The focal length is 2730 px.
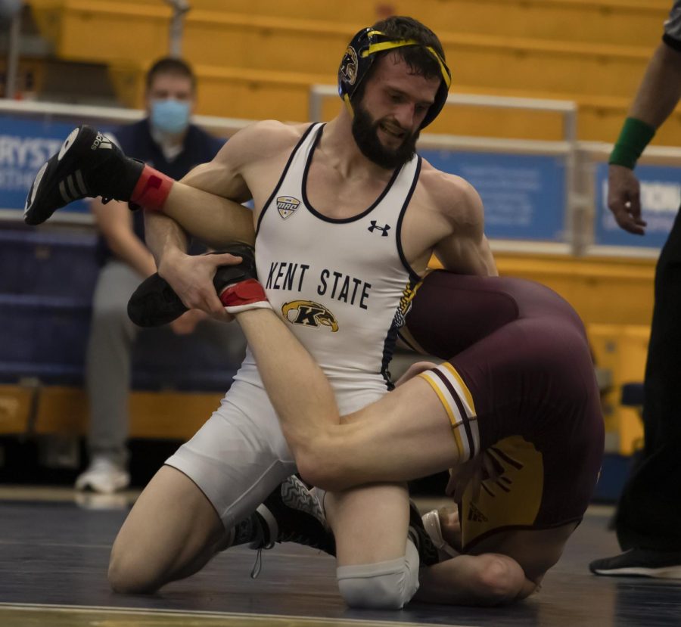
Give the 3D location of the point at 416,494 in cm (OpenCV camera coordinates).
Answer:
(35, 83, 1252)

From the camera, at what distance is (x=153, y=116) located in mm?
11906

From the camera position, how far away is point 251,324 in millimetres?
6141

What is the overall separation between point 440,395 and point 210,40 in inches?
487

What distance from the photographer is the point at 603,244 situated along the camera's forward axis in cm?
1316

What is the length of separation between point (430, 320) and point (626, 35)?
13217mm

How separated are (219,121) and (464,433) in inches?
270

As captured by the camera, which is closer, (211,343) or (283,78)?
(211,343)

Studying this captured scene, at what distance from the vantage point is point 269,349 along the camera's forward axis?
6.04m

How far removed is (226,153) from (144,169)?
266 millimetres

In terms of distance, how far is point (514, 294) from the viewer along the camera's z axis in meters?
6.36

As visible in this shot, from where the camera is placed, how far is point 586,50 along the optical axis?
18.7 meters

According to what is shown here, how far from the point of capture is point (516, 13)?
746 inches

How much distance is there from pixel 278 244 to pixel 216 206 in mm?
375

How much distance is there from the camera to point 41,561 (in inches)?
273

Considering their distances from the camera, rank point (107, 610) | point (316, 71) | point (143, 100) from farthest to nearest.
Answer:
point (316, 71) > point (143, 100) > point (107, 610)

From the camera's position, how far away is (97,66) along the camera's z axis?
49.9ft

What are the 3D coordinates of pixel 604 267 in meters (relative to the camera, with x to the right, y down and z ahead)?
(1.28, -0.22, 13.20)

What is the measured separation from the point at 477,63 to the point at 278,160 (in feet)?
39.7

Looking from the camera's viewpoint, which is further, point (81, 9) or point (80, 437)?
point (81, 9)

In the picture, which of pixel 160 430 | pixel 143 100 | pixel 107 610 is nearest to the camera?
pixel 107 610

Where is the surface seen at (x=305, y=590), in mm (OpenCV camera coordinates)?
(-83, 651, 6418)

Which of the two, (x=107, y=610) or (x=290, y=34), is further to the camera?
(x=290, y=34)
